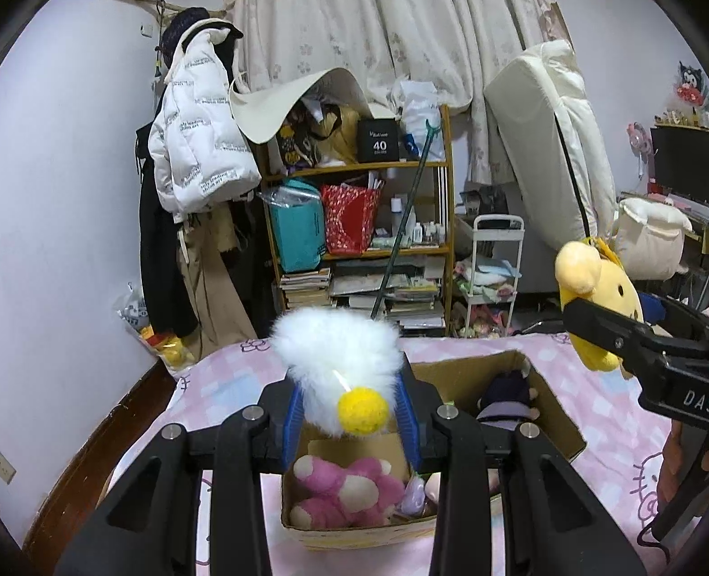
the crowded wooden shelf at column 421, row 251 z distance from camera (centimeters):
101.8
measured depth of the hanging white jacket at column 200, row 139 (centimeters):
59.0
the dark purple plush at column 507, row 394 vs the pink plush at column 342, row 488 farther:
dark purple plush
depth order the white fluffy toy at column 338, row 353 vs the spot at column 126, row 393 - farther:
spot at column 126, row 393
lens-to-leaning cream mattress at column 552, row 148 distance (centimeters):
58.2
